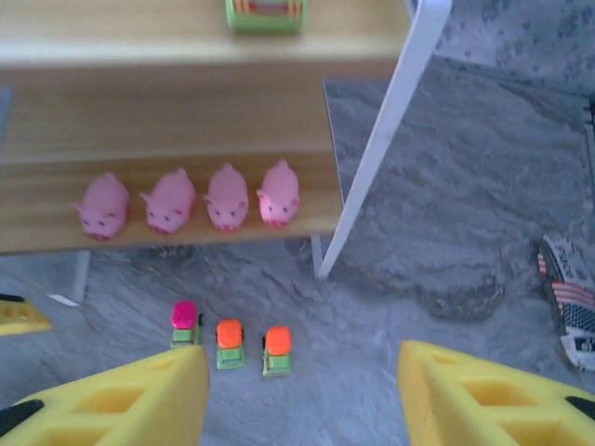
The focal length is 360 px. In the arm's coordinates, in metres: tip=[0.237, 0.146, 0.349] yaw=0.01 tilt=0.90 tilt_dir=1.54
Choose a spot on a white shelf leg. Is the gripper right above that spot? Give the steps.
White shelf leg: pixel (426, 25)
Spot straight below the gripper: (288, 391)
Error right in the picture ≈ 0.044 m
Error up in the picture ≈ 0.108 m
Picture right, in the arm's axes = (cos(yaw), sin(yaw)) = (cos(0.01), sin(0.01)) = (1.000, 0.010)
Picture up, in the arm's axes = (-sin(yaw), cos(yaw)) = (-0.010, 1.000)
Move = error right * picture right + error up * picture up = 0.044 * (1.000, 0.010) + 0.108 * (-0.010, 1.000) = (0.043, 0.108) m
New position = tip + move = (0.237, 0.146) + (0.043, 0.108) = (0.280, 0.254) m
Distance to move = sqrt(0.043^2 + 0.108^2) = 0.116 m
Lined up (within 0.02 m)? 0.116 >= 0.02, so no
